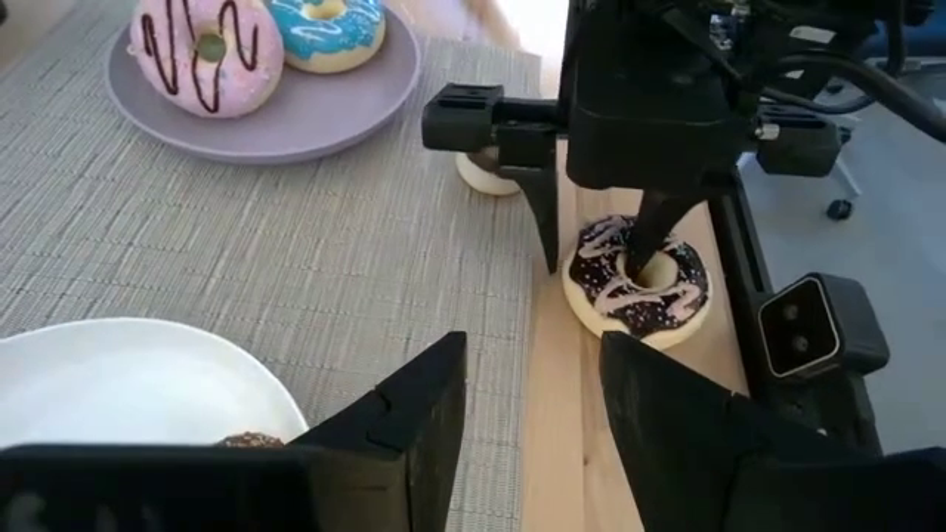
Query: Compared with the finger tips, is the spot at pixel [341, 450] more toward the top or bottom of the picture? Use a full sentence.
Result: The spot at pixel [341, 450] is closer to the bottom edge than the finger tips.
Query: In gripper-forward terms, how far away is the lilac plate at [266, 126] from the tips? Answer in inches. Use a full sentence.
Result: The forward distance from the fingertips along the approach axis to the lilac plate at [266, 126] is 9 inches.
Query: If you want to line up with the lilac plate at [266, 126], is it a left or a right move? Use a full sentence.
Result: Horizontally, the lilac plate at [266, 126] is offset from the gripper to the left.
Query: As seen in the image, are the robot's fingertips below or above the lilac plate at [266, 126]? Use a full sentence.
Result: In the image, the robot's fingertips are below the lilac plate at [266, 126].
